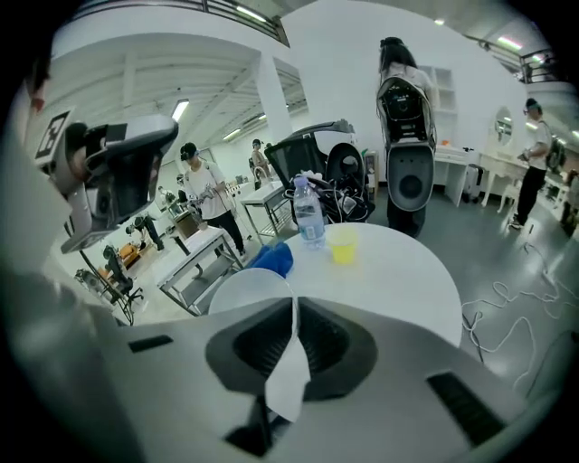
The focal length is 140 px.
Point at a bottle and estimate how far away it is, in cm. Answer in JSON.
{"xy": [309, 212], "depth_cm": 32.0}
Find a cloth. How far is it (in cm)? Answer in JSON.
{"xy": [273, 259], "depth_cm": 31.5}
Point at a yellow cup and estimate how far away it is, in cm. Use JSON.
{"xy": [342, 244], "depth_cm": 26.4}
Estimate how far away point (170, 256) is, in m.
0.95
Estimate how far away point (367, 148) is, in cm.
180.8
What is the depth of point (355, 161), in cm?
97.2
